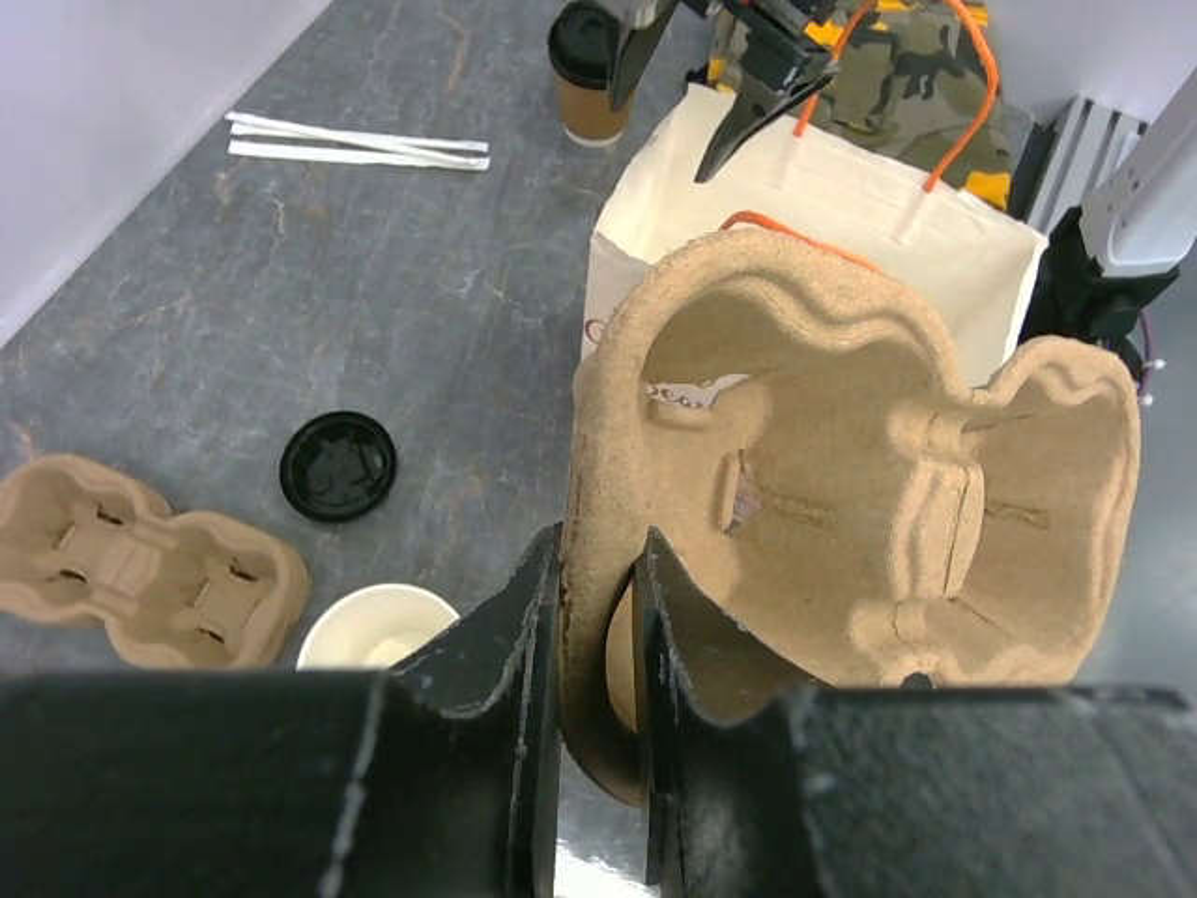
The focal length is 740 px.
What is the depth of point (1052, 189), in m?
0.725
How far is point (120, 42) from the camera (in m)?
0.591
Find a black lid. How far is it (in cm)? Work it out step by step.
Location: (339, 466)
Edge pixels: (281, 466), (397, 466)
Size in the image = 397 - 281 = 116 px
Physical size ~ 8.9 cm
Distance = focal length * physical size / size in the image = 740 * 8.9 / 116 = 56.8 cm
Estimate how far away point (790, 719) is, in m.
0.033
